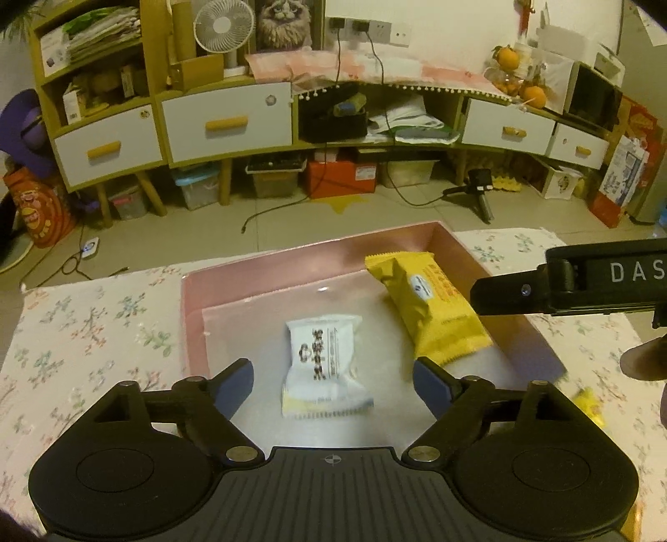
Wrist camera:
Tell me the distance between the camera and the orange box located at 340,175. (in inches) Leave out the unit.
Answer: 38.5
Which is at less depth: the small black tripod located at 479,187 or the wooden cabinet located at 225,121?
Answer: wooden cabinet
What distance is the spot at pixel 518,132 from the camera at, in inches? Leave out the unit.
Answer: 35.7
